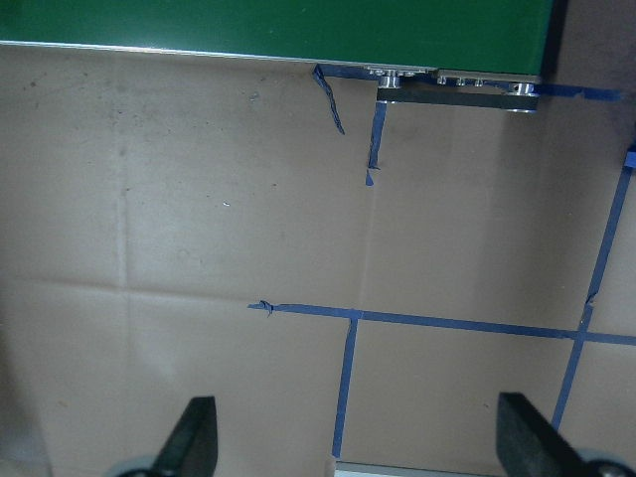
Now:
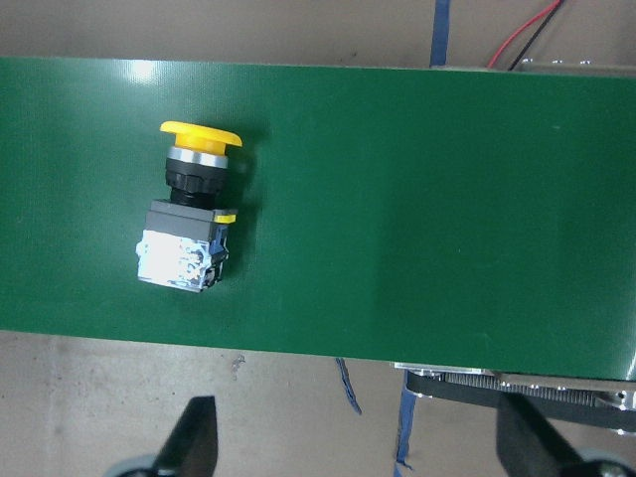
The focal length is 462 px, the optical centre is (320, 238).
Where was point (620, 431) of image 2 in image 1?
[516, 110]
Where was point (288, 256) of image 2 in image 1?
out of view
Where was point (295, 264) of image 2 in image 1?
out of view
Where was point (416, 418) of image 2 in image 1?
[384, 137]
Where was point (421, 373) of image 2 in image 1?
[387, 85]
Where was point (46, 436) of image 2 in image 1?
[113, 157]
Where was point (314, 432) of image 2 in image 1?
[311, 149]
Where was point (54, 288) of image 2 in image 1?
[124, 13]
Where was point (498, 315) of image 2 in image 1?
[439, 28]
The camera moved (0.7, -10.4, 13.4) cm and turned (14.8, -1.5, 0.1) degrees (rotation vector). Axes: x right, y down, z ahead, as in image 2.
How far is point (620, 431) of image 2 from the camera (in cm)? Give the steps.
Match in image 1: (516, 110)
Lens distortion: small
With the camera's turn undone = (516, 110) rotated by (-14.8, 1.5, -0.1) degrees = (523, 231)
Parallax in y = 231 - 431 = -200 px
Pixels from centre = 231 - 238 = -7 px
Depth = (focal length * move down - pixels from centre * move ahead) / parallax = (462 * (-10.4) - (-7) * 13.4) / (-200) = (-4804.8 - (-93.8)) / (-200) = -4711 / (-200) = 23.6 cm
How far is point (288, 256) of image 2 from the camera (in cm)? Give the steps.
Match in image 1: out of view, so can't triangulate
Depth by eye ≈ 24.6 cm
